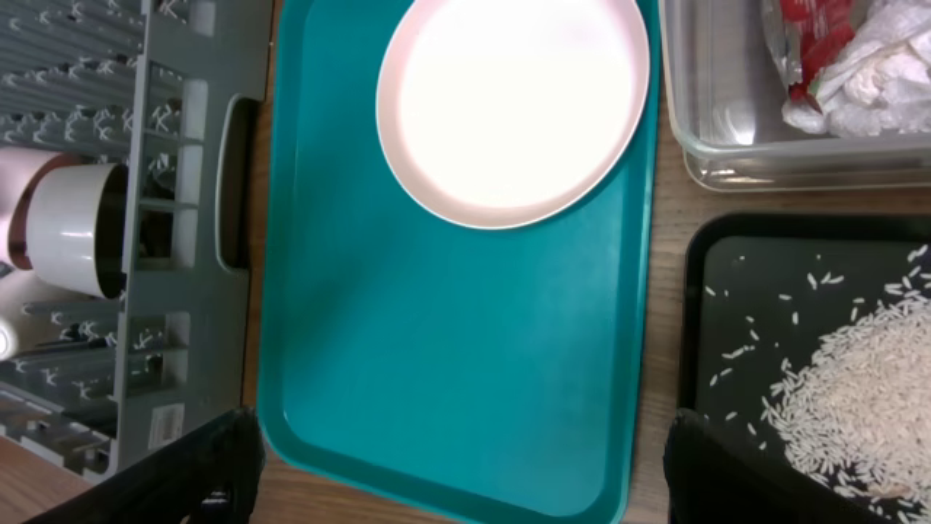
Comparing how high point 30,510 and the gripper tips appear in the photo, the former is lower.
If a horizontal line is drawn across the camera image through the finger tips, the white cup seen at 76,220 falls above it.
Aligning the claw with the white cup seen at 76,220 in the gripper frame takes 29.5 cm to the left and 4.9 cm down.
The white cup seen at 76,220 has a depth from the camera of 35.6 cm.
